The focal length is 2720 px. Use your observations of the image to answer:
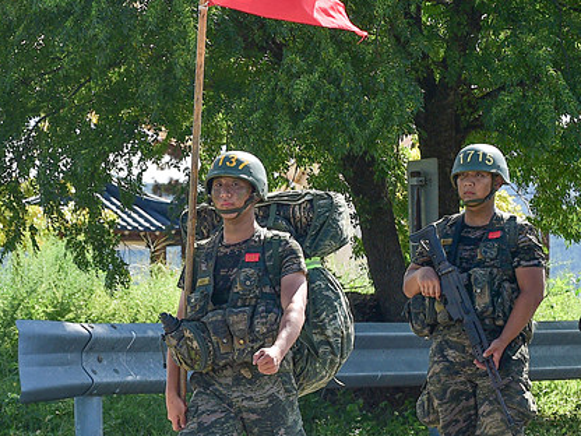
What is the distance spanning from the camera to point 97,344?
19.0 m

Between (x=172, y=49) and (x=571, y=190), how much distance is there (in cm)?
1095

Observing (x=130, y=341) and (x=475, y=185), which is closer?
(x=475, y=185)

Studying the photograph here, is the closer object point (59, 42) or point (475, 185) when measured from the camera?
point (475, 185)

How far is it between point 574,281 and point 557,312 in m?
2.48

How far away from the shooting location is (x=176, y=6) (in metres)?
20.1

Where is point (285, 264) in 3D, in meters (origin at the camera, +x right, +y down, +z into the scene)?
(-0.02, 0.21, 11.97)

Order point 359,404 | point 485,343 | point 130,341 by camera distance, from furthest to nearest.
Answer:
point 359,404
point 130,341
point 485,343

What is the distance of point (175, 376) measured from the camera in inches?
474

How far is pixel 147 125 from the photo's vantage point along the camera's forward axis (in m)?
23.6

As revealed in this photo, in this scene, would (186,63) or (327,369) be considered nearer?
(327,369)

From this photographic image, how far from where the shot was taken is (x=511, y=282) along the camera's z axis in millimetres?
14279

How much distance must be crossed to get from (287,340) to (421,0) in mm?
10524

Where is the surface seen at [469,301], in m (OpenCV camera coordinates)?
(0.94, 0.43, 14.15)

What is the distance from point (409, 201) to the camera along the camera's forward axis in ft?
73.6

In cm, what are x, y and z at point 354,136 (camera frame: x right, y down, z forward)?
(47, -61, 2019)

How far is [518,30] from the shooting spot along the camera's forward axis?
69.8 feet

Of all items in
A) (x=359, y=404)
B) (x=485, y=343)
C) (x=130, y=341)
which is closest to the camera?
(x=485, y=343)

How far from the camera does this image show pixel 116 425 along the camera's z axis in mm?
22606

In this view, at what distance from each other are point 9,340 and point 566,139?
25.0ft

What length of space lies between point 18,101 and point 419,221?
419 centimetres

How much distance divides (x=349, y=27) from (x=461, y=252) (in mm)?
1620

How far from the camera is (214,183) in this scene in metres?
12.1
